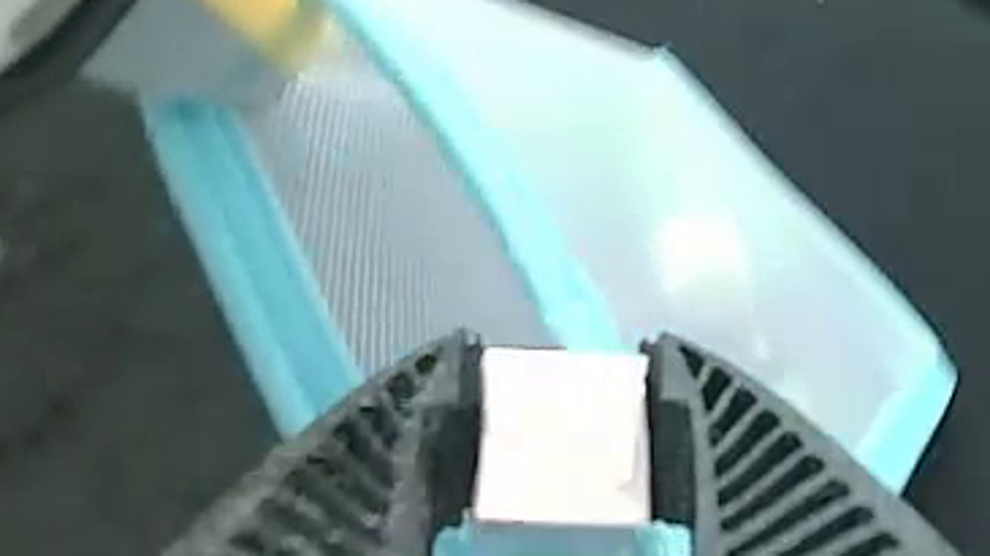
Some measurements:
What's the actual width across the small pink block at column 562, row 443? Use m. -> 0.017 metres
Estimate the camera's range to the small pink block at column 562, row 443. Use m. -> The small pink block at column 562, row 443 sits about 0.124 metres away.
